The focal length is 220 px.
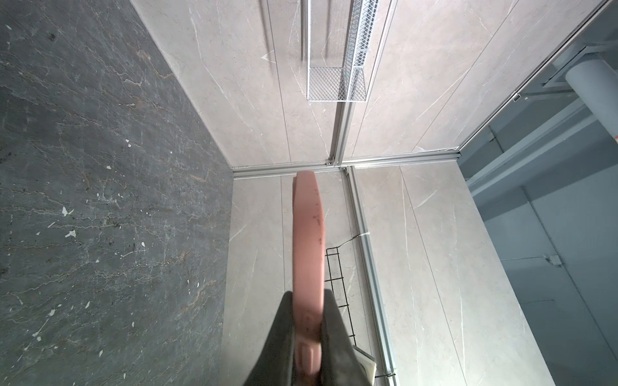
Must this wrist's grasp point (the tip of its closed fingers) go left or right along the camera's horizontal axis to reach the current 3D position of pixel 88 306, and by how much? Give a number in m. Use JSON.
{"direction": "left", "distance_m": 0.256}

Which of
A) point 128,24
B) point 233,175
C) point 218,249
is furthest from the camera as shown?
point 233,175

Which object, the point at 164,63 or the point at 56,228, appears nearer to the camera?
the point at 56,228

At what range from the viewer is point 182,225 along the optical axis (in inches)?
18.17

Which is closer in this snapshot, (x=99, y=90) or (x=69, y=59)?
(x=69, y=59)

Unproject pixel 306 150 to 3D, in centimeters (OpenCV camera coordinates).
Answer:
(-0.9, -11.8, 82.3)

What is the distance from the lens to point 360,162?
35.45 inches

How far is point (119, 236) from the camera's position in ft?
0.989

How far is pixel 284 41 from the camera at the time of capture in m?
0.469

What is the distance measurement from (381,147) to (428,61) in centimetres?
35.0

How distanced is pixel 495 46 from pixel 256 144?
0.705m

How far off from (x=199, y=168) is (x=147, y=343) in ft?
1.150

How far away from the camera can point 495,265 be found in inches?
29.30

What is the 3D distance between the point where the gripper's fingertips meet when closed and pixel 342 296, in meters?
0.684

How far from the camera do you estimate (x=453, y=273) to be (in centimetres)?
73.4

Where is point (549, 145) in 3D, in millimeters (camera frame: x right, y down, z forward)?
(2148, -306, 1920)

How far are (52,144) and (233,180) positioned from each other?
0.657 metres

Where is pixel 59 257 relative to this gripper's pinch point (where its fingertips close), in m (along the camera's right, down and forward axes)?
(-0.260, 0.022, 0.132)

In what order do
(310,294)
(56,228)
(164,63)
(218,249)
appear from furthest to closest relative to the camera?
(218,249), (164,63), (56,228), (310,294)

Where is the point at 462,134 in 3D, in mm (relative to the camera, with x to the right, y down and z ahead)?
(594, -174, 837)

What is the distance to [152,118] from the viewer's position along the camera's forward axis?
390 millimetres

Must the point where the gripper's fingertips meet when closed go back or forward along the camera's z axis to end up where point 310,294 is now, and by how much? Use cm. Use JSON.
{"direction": "back", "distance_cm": 2.1}

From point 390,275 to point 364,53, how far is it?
63.4 cm

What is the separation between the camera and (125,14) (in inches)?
13.44

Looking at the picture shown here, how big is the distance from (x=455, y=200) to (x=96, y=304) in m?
1.022

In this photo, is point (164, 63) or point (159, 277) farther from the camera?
point (164, 63)

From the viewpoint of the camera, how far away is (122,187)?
31.2 cm
